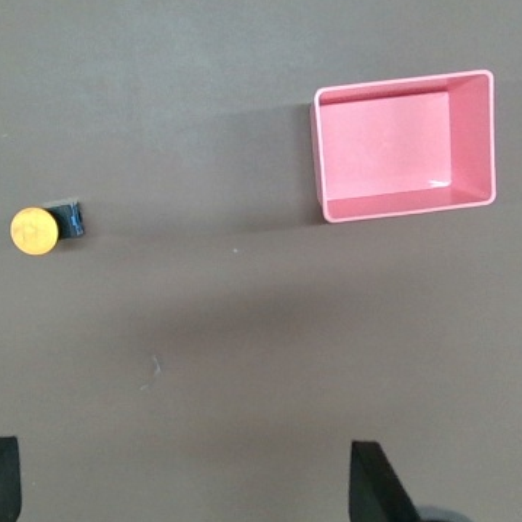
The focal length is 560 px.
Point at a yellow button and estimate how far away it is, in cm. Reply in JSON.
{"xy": [35, 233], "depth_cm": 44.9}
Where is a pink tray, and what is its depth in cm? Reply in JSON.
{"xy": [403, 146], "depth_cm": 52.2}
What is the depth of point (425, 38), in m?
0.506
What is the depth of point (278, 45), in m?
0.504
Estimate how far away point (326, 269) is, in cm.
54.7
